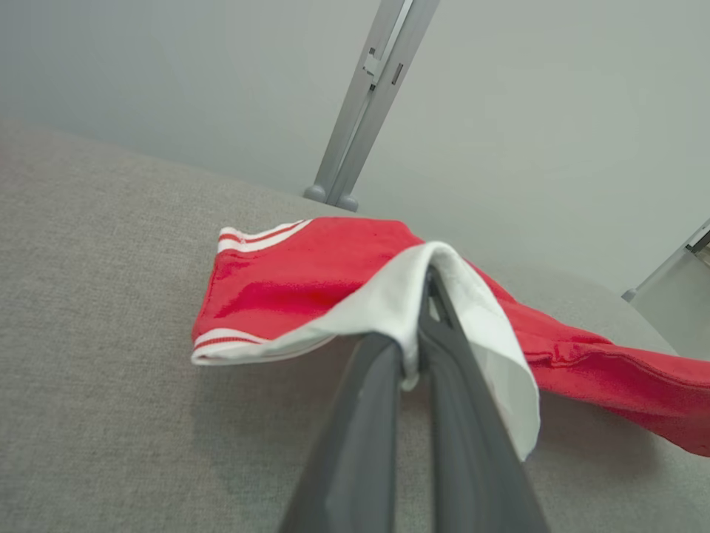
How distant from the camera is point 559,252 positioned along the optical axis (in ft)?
2.922

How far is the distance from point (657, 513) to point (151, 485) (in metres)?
0.345

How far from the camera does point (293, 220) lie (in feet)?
1.179

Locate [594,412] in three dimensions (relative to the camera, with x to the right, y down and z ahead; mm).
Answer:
(214, 132, 301)

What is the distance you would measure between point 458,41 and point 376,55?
0.139m

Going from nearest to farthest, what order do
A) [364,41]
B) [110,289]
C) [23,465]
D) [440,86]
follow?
[23,465] → [110,289] → [364,41] → [440,86]

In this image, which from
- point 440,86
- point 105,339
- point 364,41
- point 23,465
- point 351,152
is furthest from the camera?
point 351,152

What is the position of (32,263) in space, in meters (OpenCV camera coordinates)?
(-0.182, -0.002, 0.222)

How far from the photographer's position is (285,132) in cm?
63.8

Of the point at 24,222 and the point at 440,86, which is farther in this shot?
the point at 440,86

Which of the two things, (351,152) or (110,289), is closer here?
(110,289)

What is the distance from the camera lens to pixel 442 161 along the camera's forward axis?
698 millimetres

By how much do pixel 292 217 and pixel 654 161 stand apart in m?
0.861

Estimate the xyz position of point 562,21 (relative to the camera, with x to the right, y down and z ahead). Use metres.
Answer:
(0.348, -0.415, 0.548)

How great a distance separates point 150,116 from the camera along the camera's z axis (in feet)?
1.982

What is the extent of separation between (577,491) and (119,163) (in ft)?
1.467

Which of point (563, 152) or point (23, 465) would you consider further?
point (563, 152)

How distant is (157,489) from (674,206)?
1.164 m

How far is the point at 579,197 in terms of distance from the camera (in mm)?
783

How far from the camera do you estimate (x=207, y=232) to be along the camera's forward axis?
29.6 cm

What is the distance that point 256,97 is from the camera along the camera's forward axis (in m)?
0.597

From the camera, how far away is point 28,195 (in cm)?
26.1

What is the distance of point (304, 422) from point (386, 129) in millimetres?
563
